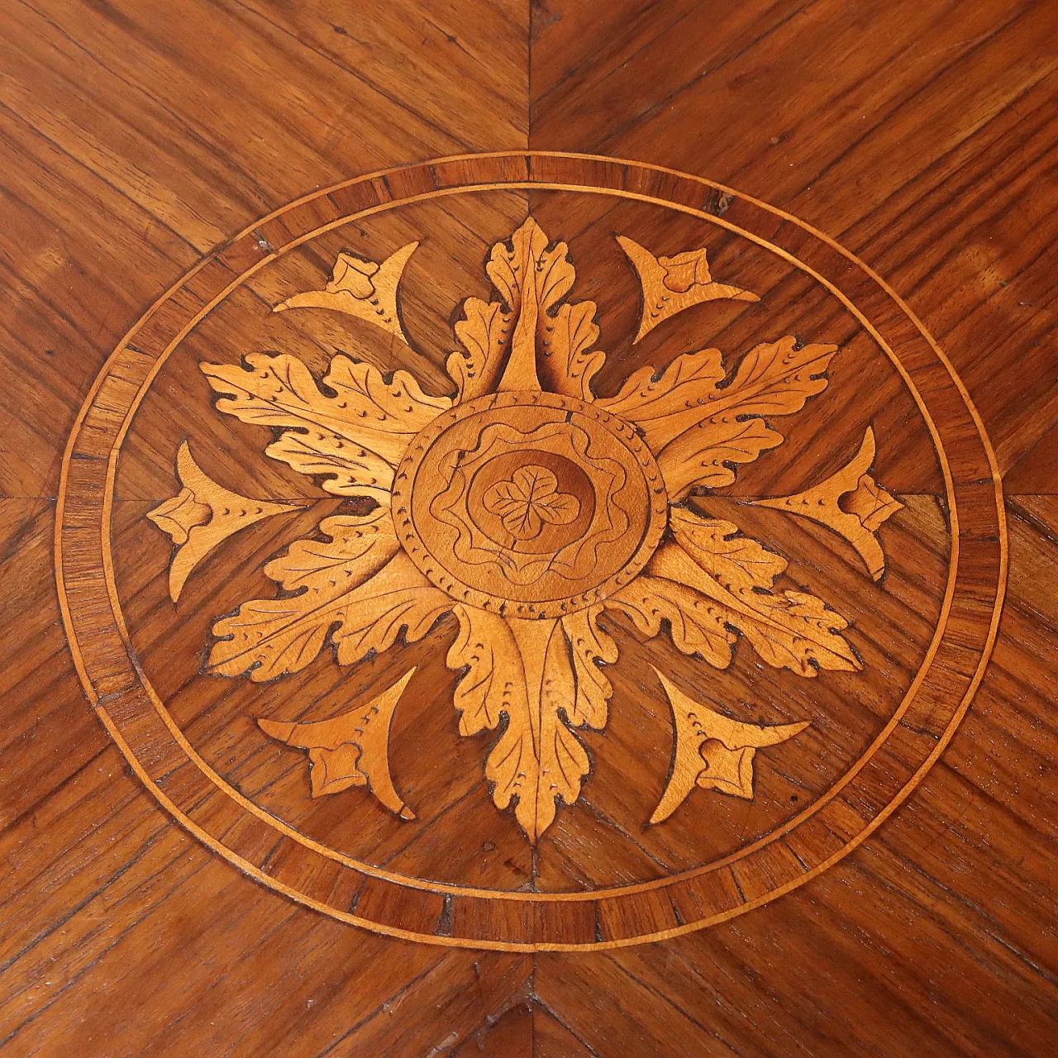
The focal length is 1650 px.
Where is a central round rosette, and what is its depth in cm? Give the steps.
Location: (528, 503)
Endpoints: (395, 498), (665, 508)
Size in pixels = sqrt((665 - 395)^2 + (508 - 498)^2) = 270 px
Physical size ≈ 8.1 cm
Distance = focal length * physical size / size in pixels = 1650 * 8.1 / 270 = 49.5 cm
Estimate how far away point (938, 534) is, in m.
0.489
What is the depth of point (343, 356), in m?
0.514
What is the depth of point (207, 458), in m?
0.502
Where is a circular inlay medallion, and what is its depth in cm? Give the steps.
Location: (532, 552)
Endpoints: (56, 546), (1002, 559)
Size in pixels = sqrt((1002 - 56)^2 + (559 - 546)^2) = 946 px
Physical size ≈ 28.1 cm
Distance = focal length * physical size / size in pixels = 1650 * 28.1 / 946 = 49.0 cm
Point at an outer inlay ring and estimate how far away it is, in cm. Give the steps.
Location: (532, 907)
Endpoints: (56, 546), (996, 622)
Size in pixels = sqrt((996 - 56)^2 + (622 - 546)^2) = 943 px
Physical size ≈ 27.5 cm
Distance = focal length * physical size / size in pixels = 1650 * 27.5 / 943 = 48.1 cm
